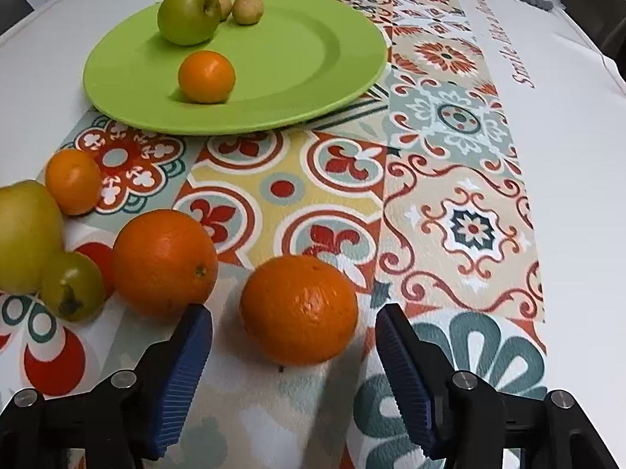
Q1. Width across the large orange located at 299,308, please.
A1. about 39 mm

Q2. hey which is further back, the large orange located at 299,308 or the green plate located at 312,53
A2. the green plate

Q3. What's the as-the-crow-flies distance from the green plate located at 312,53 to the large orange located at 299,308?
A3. about 199 mm

